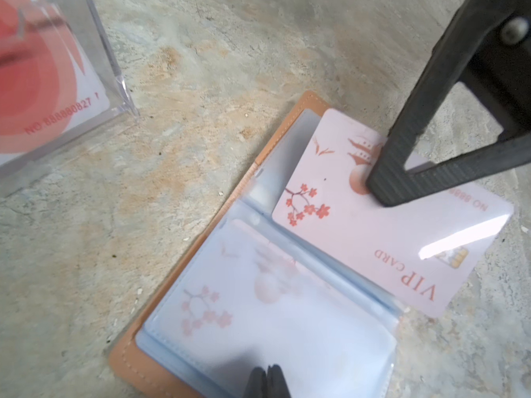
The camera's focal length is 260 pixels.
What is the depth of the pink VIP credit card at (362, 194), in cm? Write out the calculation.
Actual size ~ 8.5 cm
Opposite edges: (301, 156), (475, 264)
Size in the image = sqrt((475 - 301)**2 + (264 - 156)**2) = 205 px
Distance from the camera = focal length * actual size / size in the image = 260 * 8.5 / 205 = 10.8 cm
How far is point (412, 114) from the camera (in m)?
0.108
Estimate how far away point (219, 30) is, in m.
0.162
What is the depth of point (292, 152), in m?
0.143
